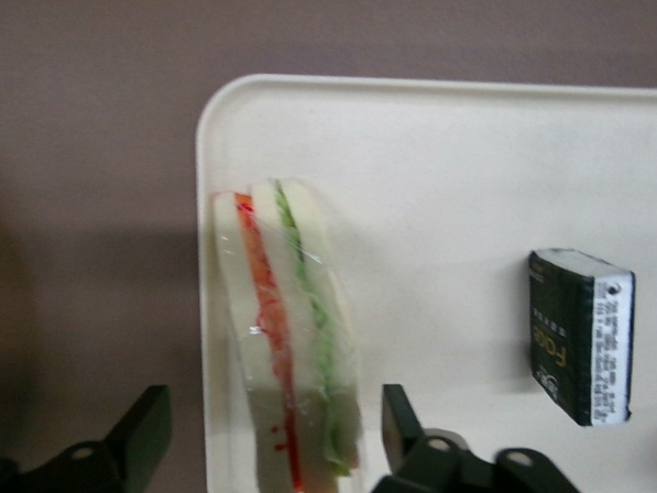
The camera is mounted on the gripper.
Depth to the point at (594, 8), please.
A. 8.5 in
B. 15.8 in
A
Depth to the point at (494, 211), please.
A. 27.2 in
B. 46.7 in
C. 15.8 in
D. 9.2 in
D
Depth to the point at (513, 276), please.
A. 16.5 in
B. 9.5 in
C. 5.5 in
B
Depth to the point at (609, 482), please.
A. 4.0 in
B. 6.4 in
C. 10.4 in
C
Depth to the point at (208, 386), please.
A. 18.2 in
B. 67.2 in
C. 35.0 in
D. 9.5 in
D
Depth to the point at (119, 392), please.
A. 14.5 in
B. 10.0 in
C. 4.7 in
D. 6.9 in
B
